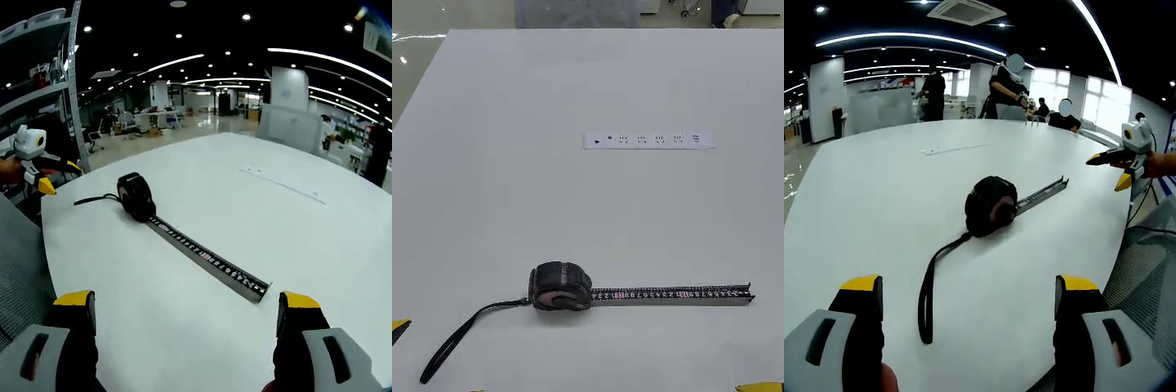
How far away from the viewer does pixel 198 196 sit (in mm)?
388

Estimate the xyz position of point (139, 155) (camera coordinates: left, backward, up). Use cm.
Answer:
(25.0, -72.6, 18.2)

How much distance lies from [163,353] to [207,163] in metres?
0.52

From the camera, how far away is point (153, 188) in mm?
448

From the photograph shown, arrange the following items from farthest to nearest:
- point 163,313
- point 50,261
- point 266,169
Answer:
1. point 266,169
2. point 50,261
3. point 163,313

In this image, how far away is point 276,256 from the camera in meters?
0.24

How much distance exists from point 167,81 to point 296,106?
14.270 ft

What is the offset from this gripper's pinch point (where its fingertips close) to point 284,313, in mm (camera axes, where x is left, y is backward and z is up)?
(-54, 49, 4)

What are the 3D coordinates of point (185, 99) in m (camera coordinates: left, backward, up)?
(0.319, -5.396, 3.374)

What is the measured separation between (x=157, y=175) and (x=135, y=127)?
5037 mm

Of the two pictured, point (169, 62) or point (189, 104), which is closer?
point (169, 62)

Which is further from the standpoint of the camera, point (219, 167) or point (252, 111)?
point (252, 111)

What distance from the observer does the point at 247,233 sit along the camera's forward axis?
28.3 cm

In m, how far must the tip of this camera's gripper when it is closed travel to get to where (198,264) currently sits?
0.11

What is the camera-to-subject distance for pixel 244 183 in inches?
17.12

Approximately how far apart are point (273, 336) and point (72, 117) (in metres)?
1.26

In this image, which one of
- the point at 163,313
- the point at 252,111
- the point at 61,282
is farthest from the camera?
the point at 252,111

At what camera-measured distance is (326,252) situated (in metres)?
0.23

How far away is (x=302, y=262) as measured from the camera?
8.70 inches

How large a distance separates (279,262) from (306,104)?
4.75m

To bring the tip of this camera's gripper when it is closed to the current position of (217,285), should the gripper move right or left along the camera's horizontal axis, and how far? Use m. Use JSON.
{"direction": "right", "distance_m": 0.031}

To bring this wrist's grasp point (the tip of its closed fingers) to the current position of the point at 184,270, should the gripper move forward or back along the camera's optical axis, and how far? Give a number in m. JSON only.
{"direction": "forward", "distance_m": 0.102}

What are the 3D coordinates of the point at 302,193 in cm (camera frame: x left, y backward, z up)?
(-28.0, -39.3, 1.2)

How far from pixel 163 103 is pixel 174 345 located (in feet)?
20.75

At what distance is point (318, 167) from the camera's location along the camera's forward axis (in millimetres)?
548

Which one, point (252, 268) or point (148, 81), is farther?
point (148, 81)

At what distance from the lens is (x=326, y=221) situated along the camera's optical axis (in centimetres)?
30.0
